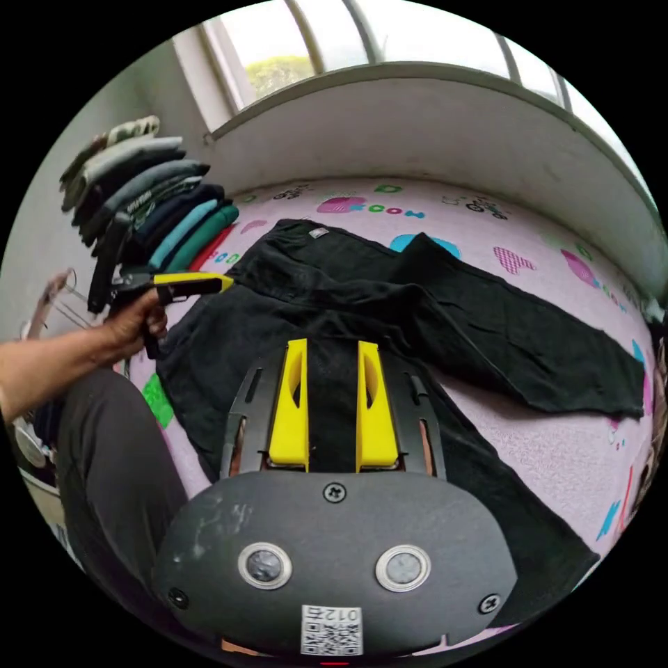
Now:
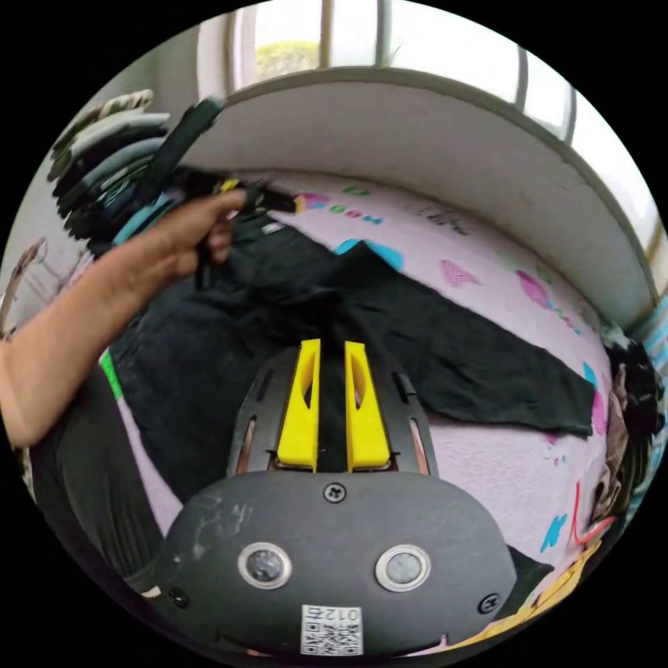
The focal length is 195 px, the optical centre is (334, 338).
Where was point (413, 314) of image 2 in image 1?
[485, 305]
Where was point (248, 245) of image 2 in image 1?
[298, 252]
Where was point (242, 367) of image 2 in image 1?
[317, 379]
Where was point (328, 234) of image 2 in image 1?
[375, 233]
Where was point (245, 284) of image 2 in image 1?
[306, 289]
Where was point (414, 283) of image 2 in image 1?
[477, 273]
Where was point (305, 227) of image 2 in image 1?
[351, 228]
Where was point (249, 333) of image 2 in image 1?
[319, 341]
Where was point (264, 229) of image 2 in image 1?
[311, 235]
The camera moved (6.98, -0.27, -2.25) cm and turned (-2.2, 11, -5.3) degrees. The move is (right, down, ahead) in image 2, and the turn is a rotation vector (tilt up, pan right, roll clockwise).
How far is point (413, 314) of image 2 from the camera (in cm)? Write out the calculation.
Match in image 1: (485, 305)
Lens distortion: too large to triangulate
Estimated depth: about 37.3 cm
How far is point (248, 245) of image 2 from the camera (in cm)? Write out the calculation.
Match in image 1: (298, 252)
Lens distortion: too large to triangulate
Estimated depth: about 46.2 cm
